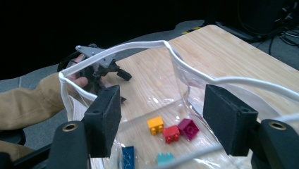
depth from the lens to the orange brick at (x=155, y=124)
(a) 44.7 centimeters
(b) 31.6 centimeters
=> b
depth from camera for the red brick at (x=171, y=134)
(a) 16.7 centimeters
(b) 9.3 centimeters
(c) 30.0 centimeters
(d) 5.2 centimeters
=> c
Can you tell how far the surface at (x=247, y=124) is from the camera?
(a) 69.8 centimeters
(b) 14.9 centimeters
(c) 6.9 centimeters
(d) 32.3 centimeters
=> c
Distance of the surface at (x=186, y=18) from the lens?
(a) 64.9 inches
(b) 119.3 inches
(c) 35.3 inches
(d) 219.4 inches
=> a
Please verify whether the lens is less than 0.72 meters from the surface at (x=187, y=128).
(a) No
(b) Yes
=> b
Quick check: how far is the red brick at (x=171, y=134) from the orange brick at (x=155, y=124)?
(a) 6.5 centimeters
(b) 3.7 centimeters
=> b
